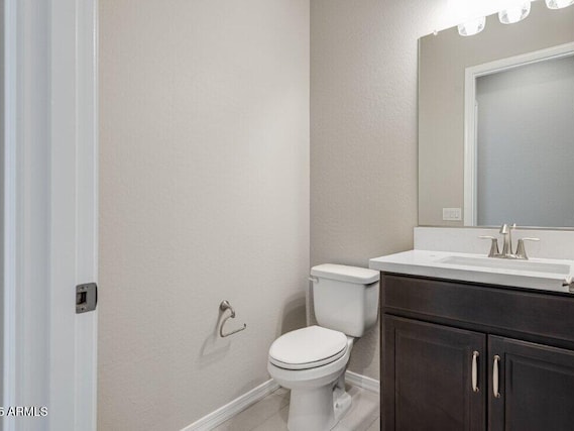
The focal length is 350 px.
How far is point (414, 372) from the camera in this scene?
138cm

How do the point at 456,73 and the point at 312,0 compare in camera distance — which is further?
the point at 312,0

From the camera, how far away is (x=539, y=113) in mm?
1561

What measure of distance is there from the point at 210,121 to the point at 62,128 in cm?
108

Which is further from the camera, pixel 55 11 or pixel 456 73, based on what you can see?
pixel 456 73

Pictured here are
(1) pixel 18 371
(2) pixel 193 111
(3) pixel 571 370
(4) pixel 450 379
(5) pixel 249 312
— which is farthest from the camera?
(5) pixel 249 312

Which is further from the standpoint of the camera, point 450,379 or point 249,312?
point 249,312

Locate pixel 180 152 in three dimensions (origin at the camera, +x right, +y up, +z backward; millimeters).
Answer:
(-493, 289, -1620)

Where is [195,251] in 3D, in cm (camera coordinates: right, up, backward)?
(-44, -18, -169)

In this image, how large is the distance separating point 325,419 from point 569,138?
1.72 meters

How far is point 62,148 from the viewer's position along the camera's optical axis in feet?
2.33

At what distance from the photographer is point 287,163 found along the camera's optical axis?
2.21m

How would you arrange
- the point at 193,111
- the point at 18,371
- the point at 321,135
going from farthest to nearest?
the point at 321,135 > the point at 193,111 > the point at 18,371

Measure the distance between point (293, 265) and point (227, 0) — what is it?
1.56 metres

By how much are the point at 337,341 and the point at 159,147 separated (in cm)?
125

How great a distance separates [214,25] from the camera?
5.70 ft

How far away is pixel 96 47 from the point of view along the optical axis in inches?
30.9

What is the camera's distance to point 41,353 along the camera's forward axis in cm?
69

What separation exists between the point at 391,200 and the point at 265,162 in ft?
2.54

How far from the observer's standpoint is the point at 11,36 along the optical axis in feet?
2.19

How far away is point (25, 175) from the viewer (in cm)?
68

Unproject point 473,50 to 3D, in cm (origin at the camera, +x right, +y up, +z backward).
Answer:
(95, 84, -174)

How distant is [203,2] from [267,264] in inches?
55.7
